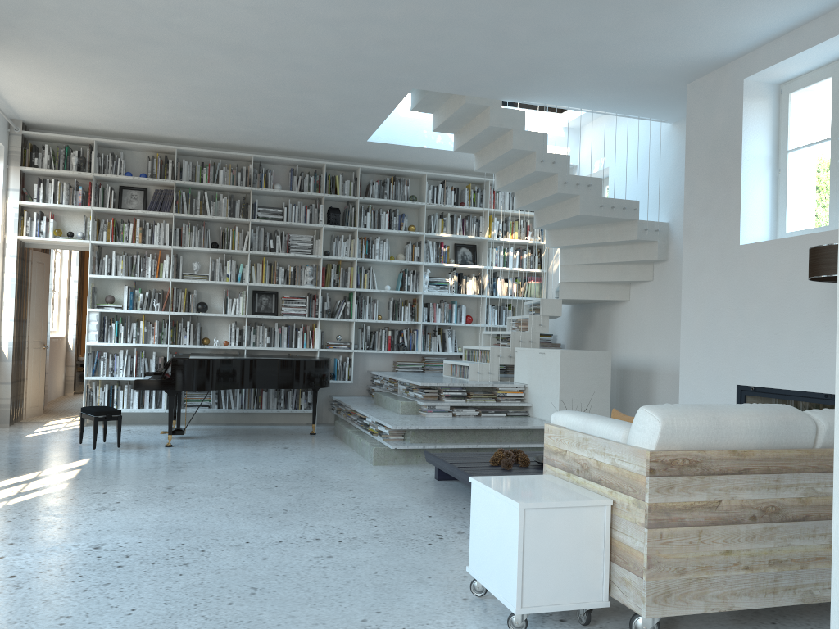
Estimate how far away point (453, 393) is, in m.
7.042
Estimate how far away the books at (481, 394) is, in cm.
714.5
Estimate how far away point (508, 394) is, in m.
7.213
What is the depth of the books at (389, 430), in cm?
637.0
